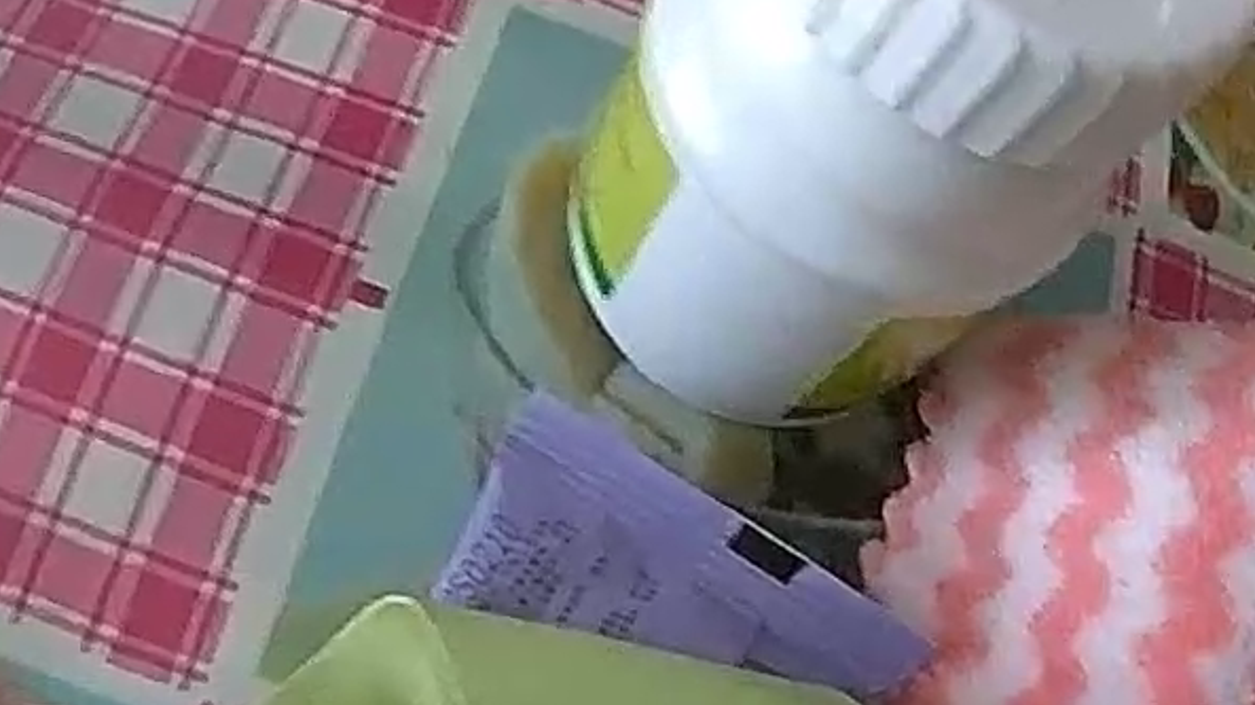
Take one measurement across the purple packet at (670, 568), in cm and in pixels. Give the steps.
True size ~ 6.3 cm
Edges: (479, 491), (917, 667)
Size in pixels = sqrt((917 - 479)**2 + (667 - 491)**2) = 472 px
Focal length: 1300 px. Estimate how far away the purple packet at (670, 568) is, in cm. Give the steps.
Distance from the camera = focal length * true size / size in pixels = 1300 * 6.3 / 472 = 17.4 cm
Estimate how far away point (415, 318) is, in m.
0.185
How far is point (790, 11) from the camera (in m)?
0.118
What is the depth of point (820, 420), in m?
0.183
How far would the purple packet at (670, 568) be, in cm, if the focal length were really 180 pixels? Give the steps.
Distance from the camera = focal length * true size / size in pixels = 180 * 6.3 / 472 = 2.4 cm
